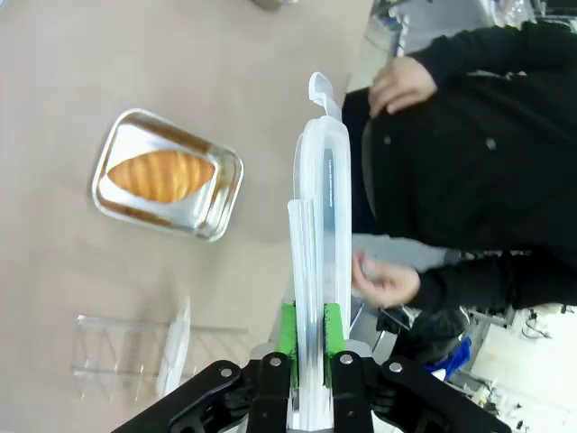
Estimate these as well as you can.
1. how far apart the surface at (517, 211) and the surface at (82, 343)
0.669 m.
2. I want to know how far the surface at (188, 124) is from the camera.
0.426 m.
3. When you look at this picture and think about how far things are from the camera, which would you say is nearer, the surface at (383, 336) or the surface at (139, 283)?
The surface at (139, 283).
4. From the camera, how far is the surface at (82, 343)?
0.381 m.
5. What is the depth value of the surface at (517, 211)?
0.418 m.
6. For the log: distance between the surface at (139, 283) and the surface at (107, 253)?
0.061 m.
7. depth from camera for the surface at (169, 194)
0.373 m.
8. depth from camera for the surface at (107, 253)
0.390 m.
